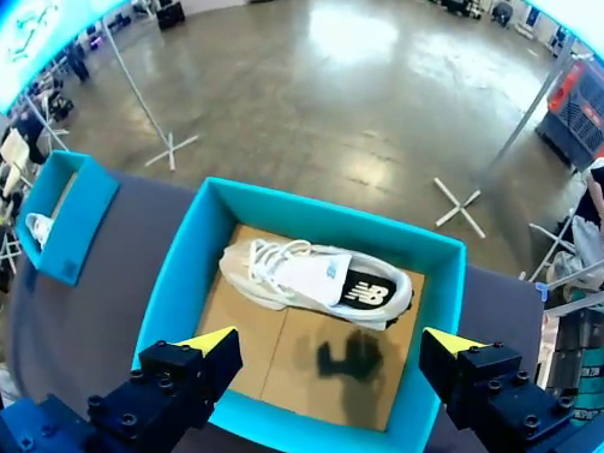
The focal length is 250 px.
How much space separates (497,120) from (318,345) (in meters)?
2.530

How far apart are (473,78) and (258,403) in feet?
10.748

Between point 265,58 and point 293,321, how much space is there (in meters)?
2.728

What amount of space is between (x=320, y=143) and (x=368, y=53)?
5.141 feet

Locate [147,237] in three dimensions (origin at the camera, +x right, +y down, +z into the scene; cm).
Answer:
(-34.4, 1.9, 48.3)

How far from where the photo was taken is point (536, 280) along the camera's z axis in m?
1.027

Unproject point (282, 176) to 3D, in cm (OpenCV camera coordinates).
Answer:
(-11.8, -30.1, 149.3)

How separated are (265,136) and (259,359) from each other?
1.554 meters

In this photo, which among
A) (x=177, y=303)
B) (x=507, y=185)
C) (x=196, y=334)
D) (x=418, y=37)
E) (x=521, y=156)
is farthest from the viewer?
(x=418, y=37)

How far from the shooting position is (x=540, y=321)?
1.072 feet

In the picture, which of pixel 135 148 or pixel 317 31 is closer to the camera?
pixel 135 148

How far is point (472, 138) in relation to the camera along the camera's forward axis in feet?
5.214

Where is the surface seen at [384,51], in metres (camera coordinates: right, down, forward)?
(0.856, -1.998, 2.237)

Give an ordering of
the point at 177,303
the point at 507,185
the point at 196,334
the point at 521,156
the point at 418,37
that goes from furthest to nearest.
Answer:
the point at 418,37 > the point at 521,156 > the point at 507,185 > the point at 196,334 > the point at 177,303

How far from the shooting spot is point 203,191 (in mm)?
345

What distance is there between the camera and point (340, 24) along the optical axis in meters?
2.642

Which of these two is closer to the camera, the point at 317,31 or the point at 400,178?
the point at 400,178

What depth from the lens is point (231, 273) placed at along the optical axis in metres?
0.365

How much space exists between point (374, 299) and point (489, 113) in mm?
2467

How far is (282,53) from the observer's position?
227.5 centimetres

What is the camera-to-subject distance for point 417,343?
1.078ft

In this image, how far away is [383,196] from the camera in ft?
4.558

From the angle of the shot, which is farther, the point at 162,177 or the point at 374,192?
the point at 162,177
